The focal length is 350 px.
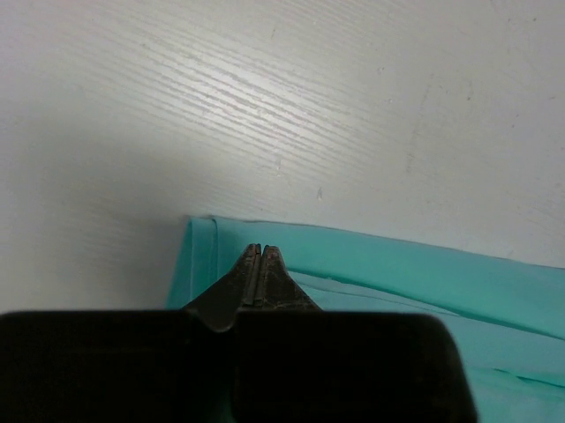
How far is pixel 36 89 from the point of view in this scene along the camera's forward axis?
169 millimetres

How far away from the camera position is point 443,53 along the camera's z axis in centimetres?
21.6

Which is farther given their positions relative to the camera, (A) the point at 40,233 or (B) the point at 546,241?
(B) the point at 546,241

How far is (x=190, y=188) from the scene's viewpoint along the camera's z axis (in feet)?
0.65

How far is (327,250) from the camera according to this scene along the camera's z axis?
0.22 meters

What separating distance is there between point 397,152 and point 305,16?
9.9 centimetres

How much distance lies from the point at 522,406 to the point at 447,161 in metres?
0.23

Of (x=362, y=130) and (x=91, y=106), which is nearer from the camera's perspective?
(x=91, y=106)

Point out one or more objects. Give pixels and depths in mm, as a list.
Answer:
- teal t-shirt (397, 273): 234 mm

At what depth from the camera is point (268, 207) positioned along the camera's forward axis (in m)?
0.21

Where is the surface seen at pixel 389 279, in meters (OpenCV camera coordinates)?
(0.077, 0.044, 0.233)

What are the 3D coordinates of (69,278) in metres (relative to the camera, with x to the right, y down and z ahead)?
(-0.115, 0.036, 0.191)

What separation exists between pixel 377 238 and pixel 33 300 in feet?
0.68

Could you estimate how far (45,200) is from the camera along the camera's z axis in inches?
7.09

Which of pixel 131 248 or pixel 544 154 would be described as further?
pixel 544 154

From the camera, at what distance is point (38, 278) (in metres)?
0.19

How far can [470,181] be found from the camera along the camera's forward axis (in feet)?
0.79

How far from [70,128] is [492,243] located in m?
0.29
